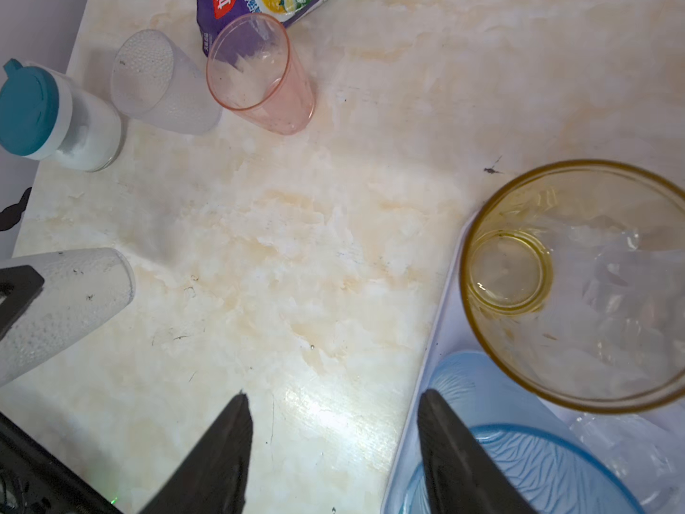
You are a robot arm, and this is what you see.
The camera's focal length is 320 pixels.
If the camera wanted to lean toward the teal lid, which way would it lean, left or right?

left

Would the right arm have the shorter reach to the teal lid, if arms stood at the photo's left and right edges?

no

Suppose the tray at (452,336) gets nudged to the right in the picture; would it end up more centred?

no

